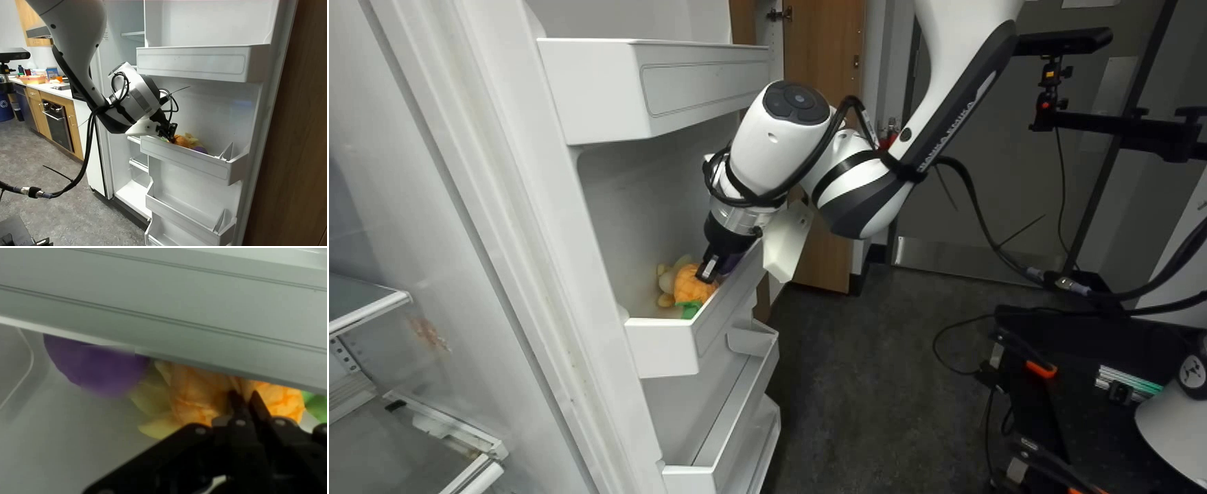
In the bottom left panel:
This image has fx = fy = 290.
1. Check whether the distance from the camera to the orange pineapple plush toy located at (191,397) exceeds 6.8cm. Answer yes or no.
yes
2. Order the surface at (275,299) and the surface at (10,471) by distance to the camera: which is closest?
the surface at (275,299)
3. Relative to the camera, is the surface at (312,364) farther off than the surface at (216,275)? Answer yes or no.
no
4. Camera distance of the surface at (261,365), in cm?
12.3cm
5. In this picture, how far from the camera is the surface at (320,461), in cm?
9.0cm
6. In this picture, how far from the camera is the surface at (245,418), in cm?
12.9cm
